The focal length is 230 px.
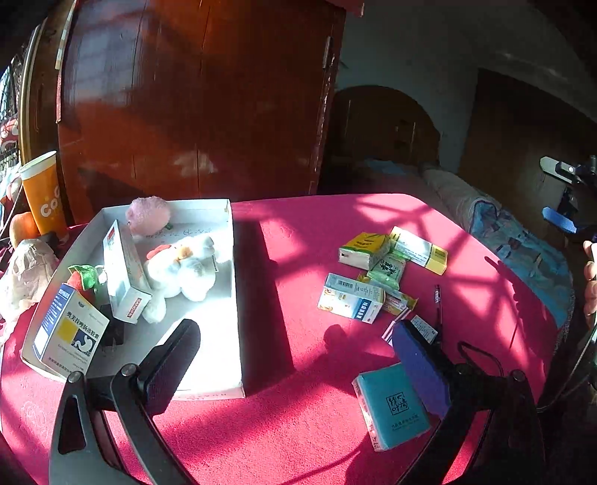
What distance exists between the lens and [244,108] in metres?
0.345

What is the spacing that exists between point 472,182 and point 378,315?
3941 millimetres

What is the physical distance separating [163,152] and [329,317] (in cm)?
38.1

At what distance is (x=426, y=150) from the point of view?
2193 millimetres

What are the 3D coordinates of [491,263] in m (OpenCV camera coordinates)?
(0.440, 0.026, 0.378)

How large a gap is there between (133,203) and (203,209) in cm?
12.1

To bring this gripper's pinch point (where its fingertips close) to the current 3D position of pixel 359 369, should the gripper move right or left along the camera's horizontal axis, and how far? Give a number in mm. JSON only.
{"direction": "right", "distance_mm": 63}

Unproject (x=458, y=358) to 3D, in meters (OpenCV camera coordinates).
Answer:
(0.197, 0.129, 0.205)

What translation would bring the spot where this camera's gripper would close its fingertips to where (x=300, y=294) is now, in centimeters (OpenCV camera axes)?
(0.5, 1.6, 14.2)

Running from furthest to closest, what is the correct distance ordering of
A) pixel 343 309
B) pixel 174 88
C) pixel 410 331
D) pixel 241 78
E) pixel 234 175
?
1. pixel 234 175
2. pixel 241 78
3. pixel 174 88
4. pixel 343 309
5. pixel 410 331

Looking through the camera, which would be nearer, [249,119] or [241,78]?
[241,78]

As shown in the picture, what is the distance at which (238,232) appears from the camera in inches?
14.28

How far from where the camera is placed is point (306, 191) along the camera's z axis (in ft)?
1.665

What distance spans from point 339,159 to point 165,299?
4.798 ft

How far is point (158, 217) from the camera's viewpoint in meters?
0.310

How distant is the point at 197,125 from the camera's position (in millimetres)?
330

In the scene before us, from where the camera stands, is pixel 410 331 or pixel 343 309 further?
pixel 343 309

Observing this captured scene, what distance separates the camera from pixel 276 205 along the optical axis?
45.4 cm

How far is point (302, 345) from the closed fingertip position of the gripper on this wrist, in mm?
105

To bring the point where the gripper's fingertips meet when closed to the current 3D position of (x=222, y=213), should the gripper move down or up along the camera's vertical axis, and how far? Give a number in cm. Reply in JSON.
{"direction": "up", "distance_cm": 10.1}

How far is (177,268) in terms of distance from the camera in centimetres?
20.5

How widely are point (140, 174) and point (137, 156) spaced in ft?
0.113

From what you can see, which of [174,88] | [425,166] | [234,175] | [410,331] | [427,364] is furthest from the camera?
[425,166]

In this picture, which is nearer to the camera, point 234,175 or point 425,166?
point 234,175

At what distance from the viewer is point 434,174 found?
1.657m

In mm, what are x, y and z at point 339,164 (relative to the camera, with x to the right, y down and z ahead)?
(291, -595, 1454)

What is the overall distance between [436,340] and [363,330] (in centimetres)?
9.6
